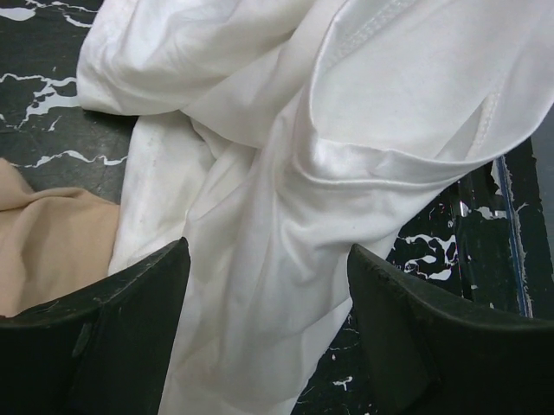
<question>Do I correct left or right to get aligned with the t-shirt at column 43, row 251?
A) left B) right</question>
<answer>A</answer>
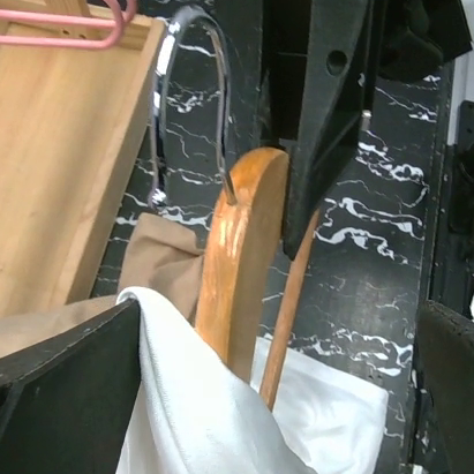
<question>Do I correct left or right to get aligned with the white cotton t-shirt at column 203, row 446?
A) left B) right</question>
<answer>A</answer>
